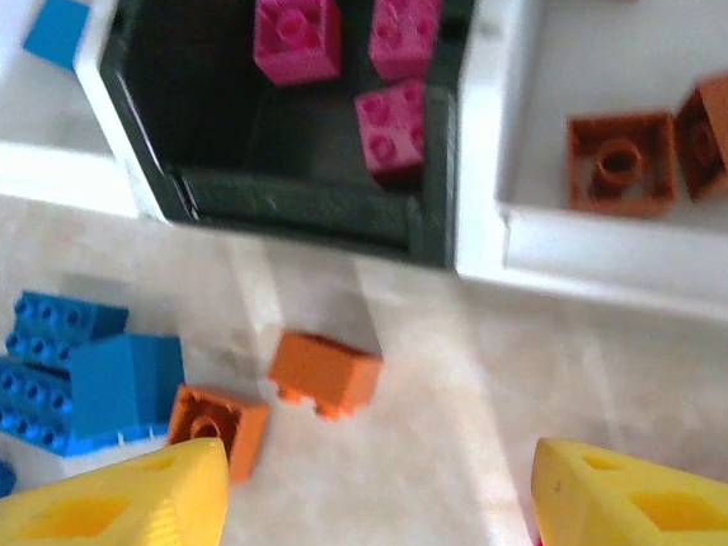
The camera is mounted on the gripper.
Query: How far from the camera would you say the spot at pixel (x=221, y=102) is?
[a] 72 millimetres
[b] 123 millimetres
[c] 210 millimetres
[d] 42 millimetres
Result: c
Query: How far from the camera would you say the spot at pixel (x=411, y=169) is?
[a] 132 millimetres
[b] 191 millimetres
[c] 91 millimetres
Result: b
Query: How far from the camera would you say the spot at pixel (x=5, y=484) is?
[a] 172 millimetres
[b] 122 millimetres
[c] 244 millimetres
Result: c
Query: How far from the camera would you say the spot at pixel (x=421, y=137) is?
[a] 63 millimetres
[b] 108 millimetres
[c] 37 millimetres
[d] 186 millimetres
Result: d
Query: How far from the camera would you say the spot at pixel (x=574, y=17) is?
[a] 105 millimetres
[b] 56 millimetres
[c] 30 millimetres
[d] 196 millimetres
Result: d
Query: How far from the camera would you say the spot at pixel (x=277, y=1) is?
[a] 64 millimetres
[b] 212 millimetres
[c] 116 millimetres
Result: b
